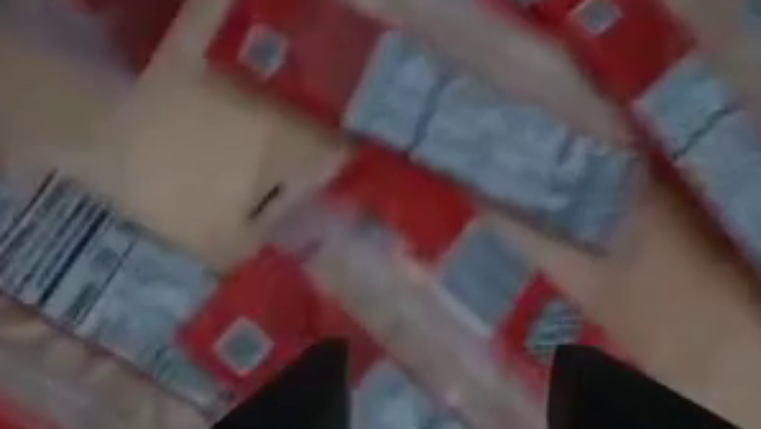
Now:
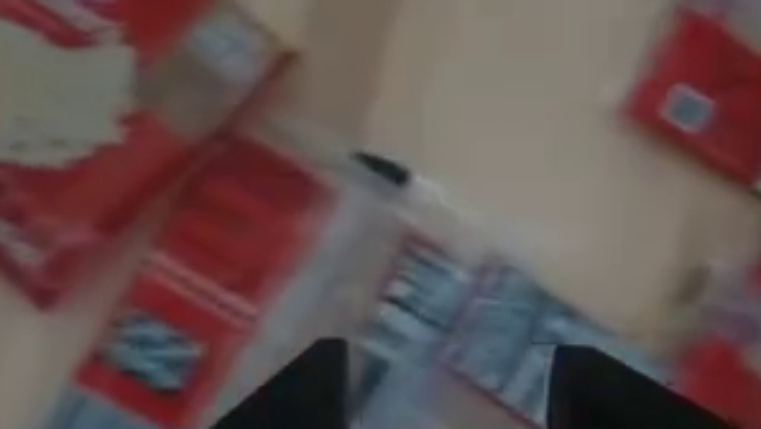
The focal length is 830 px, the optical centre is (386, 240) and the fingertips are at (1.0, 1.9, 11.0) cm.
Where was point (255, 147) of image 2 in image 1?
out of view
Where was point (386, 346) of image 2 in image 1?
out of view
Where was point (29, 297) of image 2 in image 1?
out of view
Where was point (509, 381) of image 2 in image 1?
[51, 294]
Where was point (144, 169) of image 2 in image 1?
out of view
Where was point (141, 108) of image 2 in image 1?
out of view
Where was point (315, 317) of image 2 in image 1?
out of view
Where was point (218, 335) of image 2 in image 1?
out of view
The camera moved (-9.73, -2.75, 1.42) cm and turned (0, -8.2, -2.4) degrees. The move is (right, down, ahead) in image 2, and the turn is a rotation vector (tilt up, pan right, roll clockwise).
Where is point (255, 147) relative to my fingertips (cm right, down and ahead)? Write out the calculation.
In image 1: out of view, so can't triangulate
Depth ≈ 24.4 cm
Right of the camera = (x - centre x) * depth / focal length = (255 - 386) * 24.4 / 830 = -3.9 cm
Down from the camera = (y - centre y) * depth / focal length = (147 - 240) * 24.4 / 830 = -2.7 cm
Offset = (right, down, depth) - fingertips = (-3.9, -2.7, 24.4) - (1.0, 1.9, 11.0) = (-4.9, -4.6, 13.4) cm
Would closing now pinch that exact spot? no
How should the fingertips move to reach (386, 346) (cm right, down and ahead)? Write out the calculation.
In image 1: out of view, so can't triangulate
Depth ≈ 23.5 cm
Right of the camera = (x - centre x) * depth / focal length = (386 - 386) * 23.5 / 830 = 0.0 cm
Down from the camera = (y - centre y) * depth / focal length = (346 - 240) * 23.5 / 830 = 3.0 cm
Offset = (right, down, depth) - fingertips = (0.0, 3.0, 23.5) - (1.0, 1.9, 11.0) = (-1.0, 1.1, 12.5) cm
Would closing now pinch that exact spot? no
